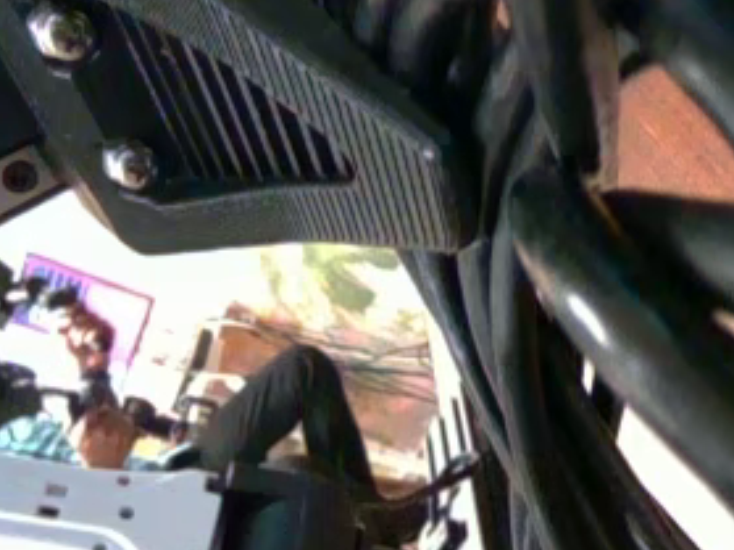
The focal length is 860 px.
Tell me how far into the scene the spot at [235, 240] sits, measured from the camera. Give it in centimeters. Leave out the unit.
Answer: 13.0
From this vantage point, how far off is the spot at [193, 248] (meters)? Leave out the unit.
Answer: 0.139
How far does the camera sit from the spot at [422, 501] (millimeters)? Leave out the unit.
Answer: 516
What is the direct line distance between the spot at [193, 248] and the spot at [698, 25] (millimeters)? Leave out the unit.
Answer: 93
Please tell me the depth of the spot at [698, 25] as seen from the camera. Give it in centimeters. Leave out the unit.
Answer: 6.1
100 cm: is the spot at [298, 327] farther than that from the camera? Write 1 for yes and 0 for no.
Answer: 1
